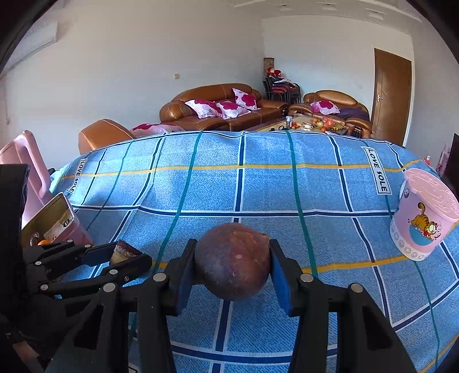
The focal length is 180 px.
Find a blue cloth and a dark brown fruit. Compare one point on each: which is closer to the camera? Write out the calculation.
Blue cloth: pixel (128, 194), depth ≈ 25.7 cm
Dark brown fruit: pixel (231, 254), depth ≈ 8.7 cm
Compare the depths: 8.7 < 25.7
Closer: dark brown fruit
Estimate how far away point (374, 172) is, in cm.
21.2
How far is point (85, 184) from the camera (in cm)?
28.4
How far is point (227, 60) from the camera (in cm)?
254.7
